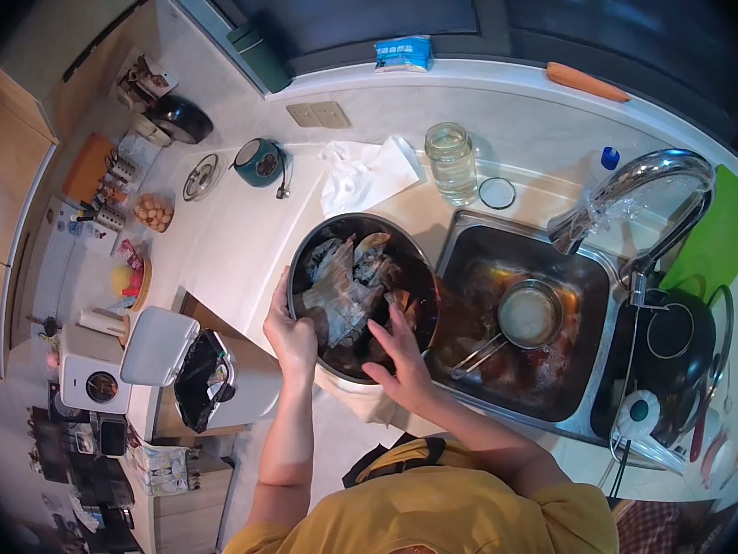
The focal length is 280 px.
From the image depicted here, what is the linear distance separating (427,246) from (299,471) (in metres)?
0.48

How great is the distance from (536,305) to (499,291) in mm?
131

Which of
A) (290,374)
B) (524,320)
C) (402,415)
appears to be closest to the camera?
(290,374)

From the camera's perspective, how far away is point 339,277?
1.351 feet

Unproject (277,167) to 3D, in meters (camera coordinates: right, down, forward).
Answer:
(-0.304, -0.361, 0.854)

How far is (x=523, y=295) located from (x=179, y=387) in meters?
1.34

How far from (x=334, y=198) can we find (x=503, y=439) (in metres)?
0.66

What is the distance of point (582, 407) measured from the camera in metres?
0.40

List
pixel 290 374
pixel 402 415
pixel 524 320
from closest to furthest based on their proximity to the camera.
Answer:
pixel 290 374
pixel 402 415
pixel 524 320

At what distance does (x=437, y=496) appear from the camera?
22.7 centimetres

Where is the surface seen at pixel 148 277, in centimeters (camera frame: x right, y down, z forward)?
(-110.6, -0.1, 109.8)

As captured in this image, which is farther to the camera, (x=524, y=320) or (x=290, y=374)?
(x=524, y=320)

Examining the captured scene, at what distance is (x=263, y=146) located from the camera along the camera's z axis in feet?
2.61

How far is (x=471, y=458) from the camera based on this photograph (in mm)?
334

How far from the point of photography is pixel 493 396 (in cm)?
61.2

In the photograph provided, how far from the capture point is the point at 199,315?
3.413 ft

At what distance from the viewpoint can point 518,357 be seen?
0.64 meters

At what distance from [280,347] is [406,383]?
166 millimetres

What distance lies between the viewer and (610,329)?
0.42 metres

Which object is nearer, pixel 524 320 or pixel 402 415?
pixel 402 415

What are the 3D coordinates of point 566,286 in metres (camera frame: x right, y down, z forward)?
(0.541, 0.026, 0.640)

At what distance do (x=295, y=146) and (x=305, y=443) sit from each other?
33.51 inches
